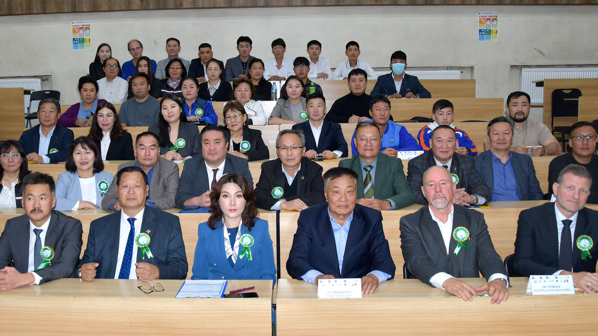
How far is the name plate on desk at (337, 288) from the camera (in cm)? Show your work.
Edge pixels: (317, 288), (361, 288)
Physical size ~ 16.5 cm
Apparent size = 361 - 317 = 44 px
Focal length ~ 440 px
Distance from the camera = focal length * physical size / apparent size = 440 * 16.5 / 44 = 165.0 cm
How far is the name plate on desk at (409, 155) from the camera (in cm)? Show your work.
Edge pixels: (397, 153), (423, 152)
Physical size ~ 21.6 cm
Apparent size = sqrt((423 - 397)**2 + (153 - 152)**2) = 26 px
Distance from the camera = focal length * physical size / apparent size = 440 * 21.6 / 26 = 365.5 cm
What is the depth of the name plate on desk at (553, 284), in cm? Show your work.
Edge pixels: (527, 288), (575, 288)
Physical size ~ 18.3 cm
Apparent size = 575 - 527 = 48 px
Distance from the camera = focal length * physical size / apparent size = 440 * 18.3 / 48 = 167.8 cm
